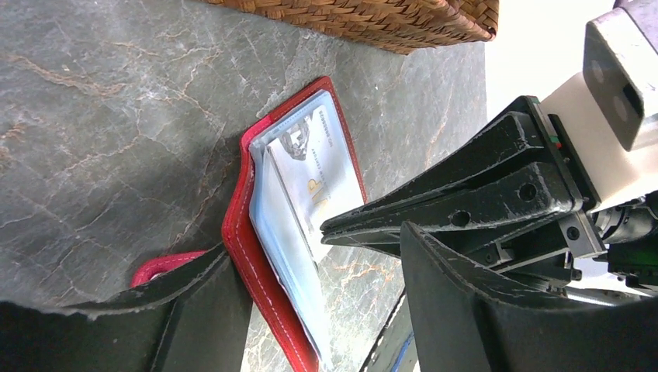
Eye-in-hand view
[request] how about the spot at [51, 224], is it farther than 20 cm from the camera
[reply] no
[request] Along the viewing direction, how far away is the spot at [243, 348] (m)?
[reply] 0.110 m
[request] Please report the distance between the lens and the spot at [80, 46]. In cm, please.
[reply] 11.0 cm
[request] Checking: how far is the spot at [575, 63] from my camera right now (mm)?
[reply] 533 mm
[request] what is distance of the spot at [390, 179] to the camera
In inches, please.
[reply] 12.3 in
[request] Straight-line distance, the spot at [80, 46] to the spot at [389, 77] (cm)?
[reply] 22.9 cm
